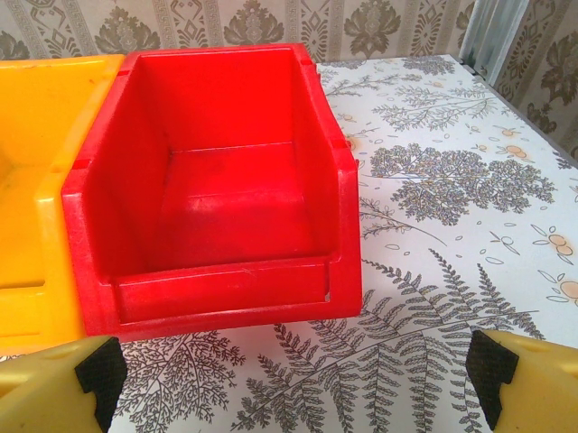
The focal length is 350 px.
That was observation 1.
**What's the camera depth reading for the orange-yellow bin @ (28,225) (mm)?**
About 230 mm.

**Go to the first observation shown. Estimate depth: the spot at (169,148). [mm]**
That's 280 mm.

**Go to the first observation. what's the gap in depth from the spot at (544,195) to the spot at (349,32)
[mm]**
Around 167 mm, I think.

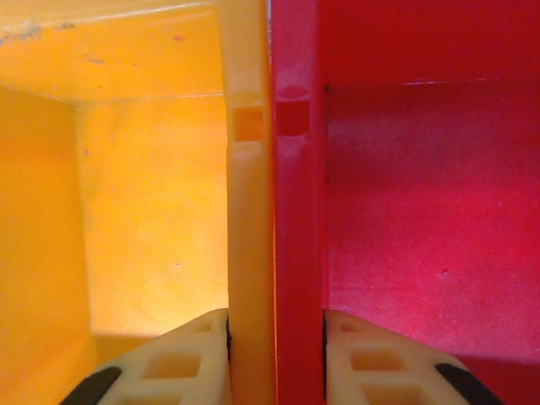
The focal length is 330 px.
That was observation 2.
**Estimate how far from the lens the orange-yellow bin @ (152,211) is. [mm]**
I'd estimate 165 mm.

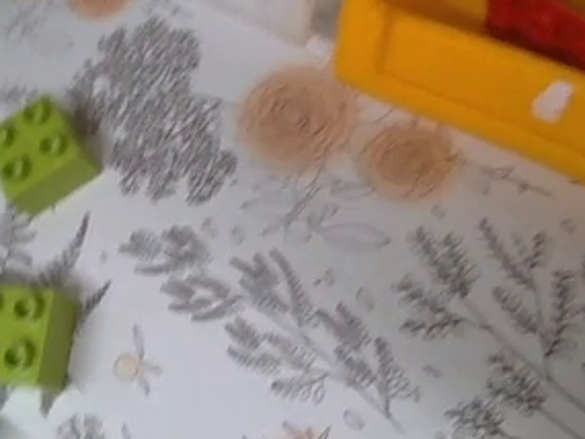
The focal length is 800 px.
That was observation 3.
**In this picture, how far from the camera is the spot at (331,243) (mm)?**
268 mm or so.

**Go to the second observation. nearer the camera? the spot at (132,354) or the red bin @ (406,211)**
It looks like the spot at (132,354) is nearer.

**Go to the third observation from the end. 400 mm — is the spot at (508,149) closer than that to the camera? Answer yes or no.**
Yes

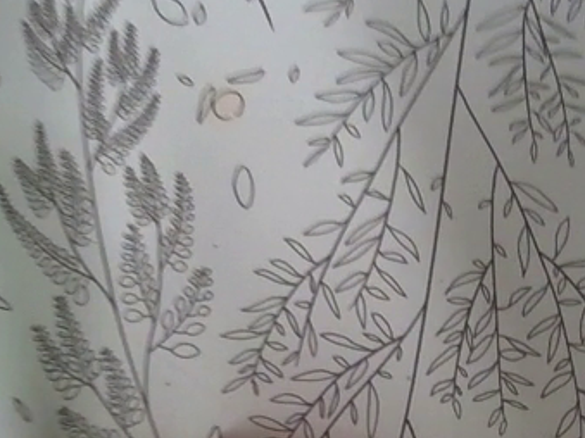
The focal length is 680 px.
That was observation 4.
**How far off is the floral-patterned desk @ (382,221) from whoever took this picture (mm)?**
Its depth is about 126 mm.

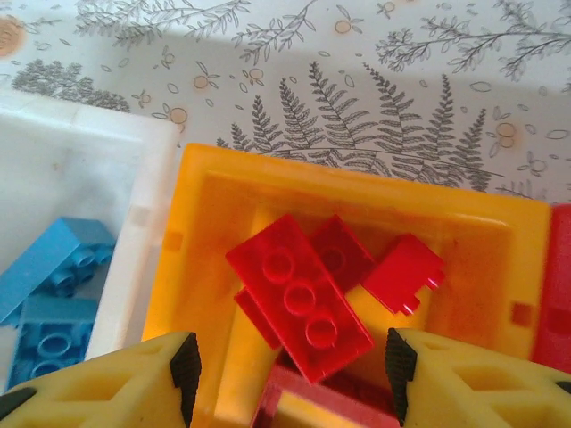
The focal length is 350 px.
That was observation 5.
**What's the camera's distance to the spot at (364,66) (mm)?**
Roughly 195 mm from the viewpoint.

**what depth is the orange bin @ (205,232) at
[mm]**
Depth: 127 mm.

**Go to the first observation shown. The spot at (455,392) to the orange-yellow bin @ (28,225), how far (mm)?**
That's roughly 268 mm.

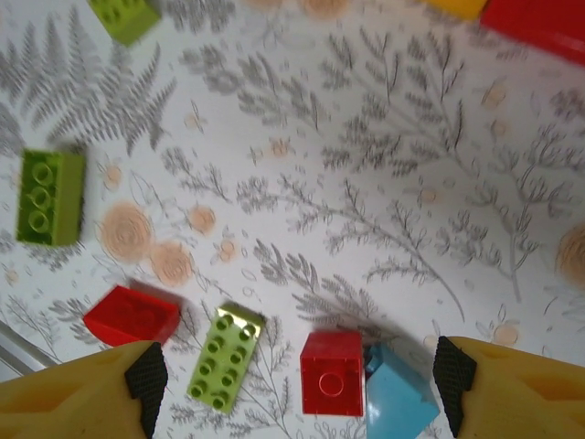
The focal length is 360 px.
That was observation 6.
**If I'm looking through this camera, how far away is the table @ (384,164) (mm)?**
Approximately 218 mm.

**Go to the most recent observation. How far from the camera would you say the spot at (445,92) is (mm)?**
Around 211 mm.

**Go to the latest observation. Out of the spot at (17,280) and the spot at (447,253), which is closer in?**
Should be the spot at (447,253).

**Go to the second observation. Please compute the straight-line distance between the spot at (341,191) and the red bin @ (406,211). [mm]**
That's roughly 29 mm.

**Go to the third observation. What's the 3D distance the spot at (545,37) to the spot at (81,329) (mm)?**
It's about 177 mm.

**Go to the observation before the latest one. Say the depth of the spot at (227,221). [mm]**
I'd estimate 146 mm.

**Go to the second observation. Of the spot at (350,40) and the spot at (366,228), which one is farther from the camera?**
The spot at (366,228) lies farther out.

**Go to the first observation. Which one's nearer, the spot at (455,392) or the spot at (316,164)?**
It's the spot at (455,392).

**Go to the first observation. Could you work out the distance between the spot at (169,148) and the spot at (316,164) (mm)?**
Best guess: 144 mm.

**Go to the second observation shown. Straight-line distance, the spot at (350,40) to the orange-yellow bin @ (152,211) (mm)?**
120 mm

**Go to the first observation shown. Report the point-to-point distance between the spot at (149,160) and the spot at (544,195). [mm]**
roughly 274 mm

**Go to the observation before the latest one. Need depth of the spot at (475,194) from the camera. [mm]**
Around 107 mm.

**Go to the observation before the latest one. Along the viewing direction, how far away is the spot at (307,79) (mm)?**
Roughly 199 mm.

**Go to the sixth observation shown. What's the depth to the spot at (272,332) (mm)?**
Its depth is about 232 mm.

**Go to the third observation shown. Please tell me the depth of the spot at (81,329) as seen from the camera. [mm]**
I'd say 273 mm.

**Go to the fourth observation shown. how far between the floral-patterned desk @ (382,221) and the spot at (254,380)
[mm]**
Estimated: 37 mm.

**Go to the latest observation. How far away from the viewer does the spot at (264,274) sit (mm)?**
I'd say 232 mm.

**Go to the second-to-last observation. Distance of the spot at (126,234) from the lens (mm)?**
Estimated at 121 mm.

